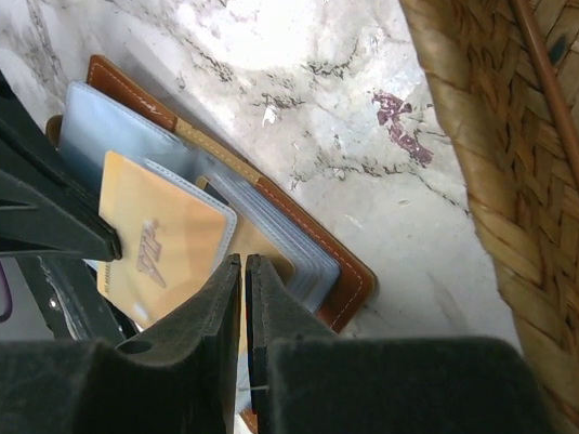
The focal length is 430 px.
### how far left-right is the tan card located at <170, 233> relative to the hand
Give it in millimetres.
Left 30 mm

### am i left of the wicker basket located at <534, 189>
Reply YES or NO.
YES

